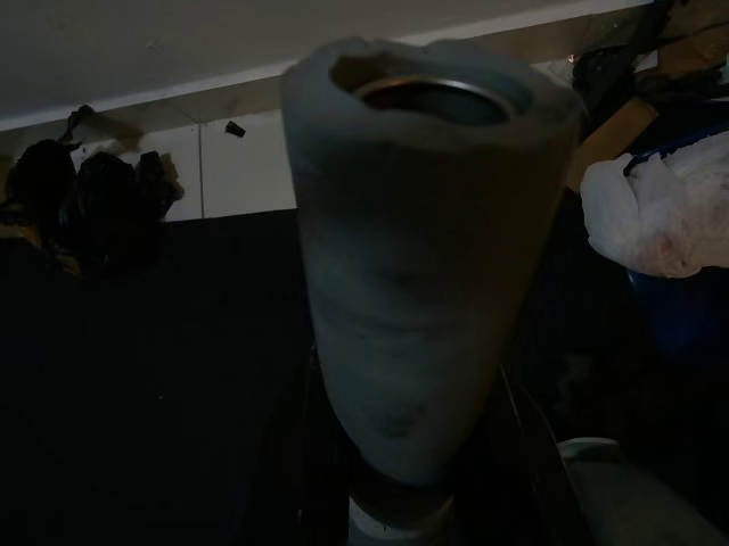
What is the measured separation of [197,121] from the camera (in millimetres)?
778

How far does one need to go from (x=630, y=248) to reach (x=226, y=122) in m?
0.635

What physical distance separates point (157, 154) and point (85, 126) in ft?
0.394

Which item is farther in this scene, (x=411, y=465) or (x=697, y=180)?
(x=697, y=180)

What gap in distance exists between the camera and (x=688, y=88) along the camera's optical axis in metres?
0.602

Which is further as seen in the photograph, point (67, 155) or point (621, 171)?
point (67, 155)

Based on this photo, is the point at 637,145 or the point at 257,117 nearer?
the point at 637,145

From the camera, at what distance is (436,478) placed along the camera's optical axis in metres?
0.069

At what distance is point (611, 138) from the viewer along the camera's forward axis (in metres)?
0.628

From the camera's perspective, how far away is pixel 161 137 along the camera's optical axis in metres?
0.805

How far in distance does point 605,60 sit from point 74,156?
0.858 m

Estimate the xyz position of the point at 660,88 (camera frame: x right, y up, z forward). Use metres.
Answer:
(0.387, 0.244, 0.612)

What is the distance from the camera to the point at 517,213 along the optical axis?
0.051 m

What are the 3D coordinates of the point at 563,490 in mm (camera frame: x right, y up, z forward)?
(26, -29, 61)

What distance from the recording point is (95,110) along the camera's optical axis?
2.379 feet

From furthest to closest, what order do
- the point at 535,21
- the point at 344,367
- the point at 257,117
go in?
1. the point at 257,117
2. the point at 535,21
3. the point at 344,367

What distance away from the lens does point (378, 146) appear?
0.151ft

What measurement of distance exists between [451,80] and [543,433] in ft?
0.168

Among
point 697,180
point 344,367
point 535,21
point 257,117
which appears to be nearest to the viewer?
point 344,367

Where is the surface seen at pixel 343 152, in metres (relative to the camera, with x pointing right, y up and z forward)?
(-0.003, 0.012, 0.048)

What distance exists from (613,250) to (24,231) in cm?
84.7

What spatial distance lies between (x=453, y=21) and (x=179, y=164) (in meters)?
0.502

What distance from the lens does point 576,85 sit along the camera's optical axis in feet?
2.104
